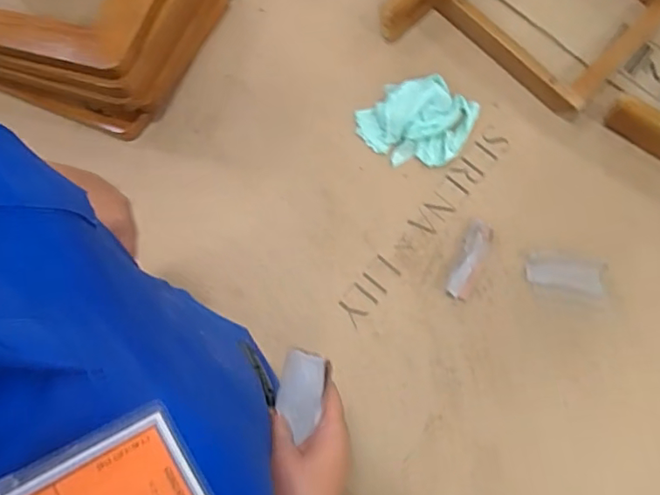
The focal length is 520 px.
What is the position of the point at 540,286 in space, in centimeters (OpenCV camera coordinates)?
(31.5, 5.9, 74.7)

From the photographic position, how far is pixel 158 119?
842 mm

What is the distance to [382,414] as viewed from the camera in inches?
27.69

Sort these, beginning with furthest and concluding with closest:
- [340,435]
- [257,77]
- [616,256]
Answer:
[257,77], [616,256], [340,435]

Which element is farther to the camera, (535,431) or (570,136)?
(570,136)

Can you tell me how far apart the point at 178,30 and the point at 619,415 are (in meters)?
0.841

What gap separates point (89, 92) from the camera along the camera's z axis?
754mm

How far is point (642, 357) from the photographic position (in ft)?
2.488

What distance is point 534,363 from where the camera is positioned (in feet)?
2.356

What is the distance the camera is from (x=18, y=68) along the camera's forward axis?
2.499 feet

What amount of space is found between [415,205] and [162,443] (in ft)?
2.051

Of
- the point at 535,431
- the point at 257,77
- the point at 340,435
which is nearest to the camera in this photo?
the point at 340,435

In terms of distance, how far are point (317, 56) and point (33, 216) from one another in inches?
26.99

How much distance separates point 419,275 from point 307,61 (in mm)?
393

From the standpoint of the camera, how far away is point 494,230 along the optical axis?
0.760 meters

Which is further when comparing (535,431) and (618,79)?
(618,79)

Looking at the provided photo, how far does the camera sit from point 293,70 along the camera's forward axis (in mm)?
850

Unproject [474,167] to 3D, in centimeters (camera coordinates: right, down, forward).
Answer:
(22.6, -12.4, 78.9)

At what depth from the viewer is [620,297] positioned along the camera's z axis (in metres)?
0.746

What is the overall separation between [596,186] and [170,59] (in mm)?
664

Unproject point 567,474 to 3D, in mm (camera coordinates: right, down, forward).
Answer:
(329, 313, 684)

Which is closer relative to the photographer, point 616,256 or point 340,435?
point 340,435

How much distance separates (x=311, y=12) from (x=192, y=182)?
1.141ft
